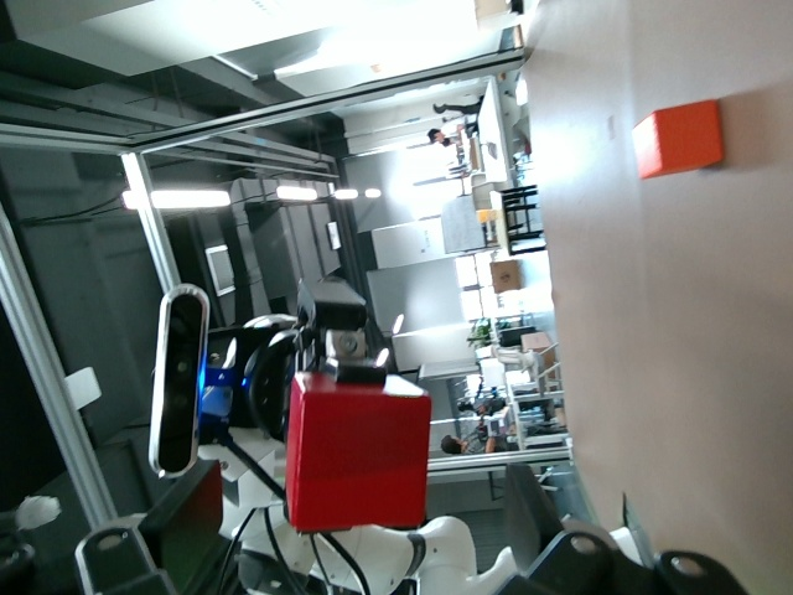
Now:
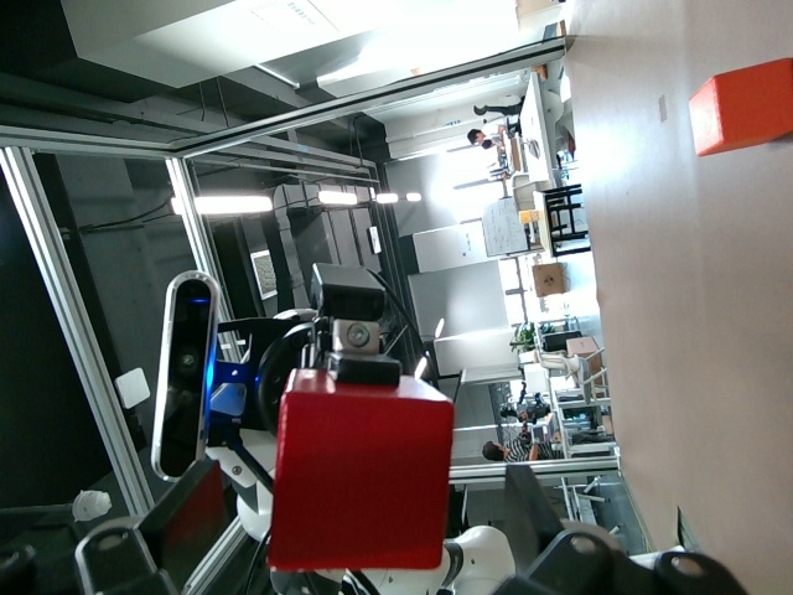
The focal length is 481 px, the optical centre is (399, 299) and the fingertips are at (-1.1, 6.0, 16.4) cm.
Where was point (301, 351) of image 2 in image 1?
[293, 356]
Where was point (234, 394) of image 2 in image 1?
[220, 396]
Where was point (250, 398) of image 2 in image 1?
[238, 399]
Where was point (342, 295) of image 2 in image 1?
[332, 310]
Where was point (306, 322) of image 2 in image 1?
[287, 330]
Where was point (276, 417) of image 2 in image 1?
[272, 414]
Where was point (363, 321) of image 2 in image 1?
[351, 331]
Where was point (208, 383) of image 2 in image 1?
[201, 387]
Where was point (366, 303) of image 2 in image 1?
[352, 315]
